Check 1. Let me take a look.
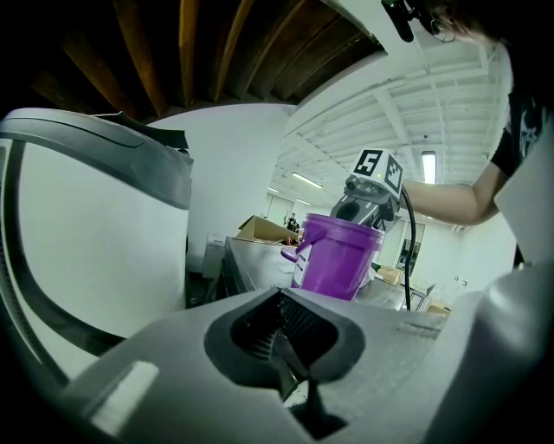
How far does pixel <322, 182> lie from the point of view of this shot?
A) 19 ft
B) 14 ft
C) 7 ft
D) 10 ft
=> B)
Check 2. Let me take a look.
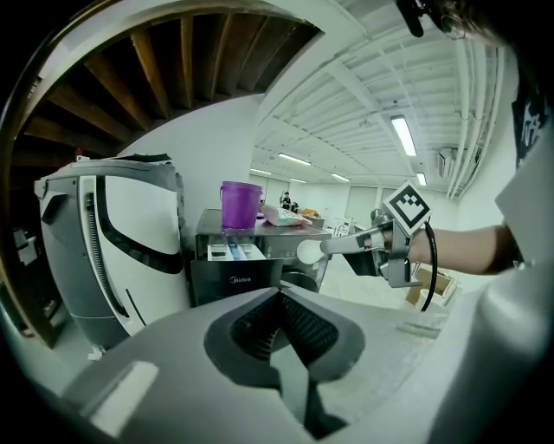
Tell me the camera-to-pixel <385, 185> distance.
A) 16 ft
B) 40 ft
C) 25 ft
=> A)
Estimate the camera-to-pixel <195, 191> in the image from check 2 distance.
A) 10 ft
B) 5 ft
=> B)
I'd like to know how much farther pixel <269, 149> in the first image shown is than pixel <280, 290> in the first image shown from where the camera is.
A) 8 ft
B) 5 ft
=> B)
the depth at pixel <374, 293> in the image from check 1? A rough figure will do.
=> 1 ft
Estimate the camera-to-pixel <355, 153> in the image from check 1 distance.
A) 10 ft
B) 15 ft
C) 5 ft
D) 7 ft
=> D)
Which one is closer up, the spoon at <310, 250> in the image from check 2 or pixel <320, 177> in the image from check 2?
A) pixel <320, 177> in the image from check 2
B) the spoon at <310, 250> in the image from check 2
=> B)
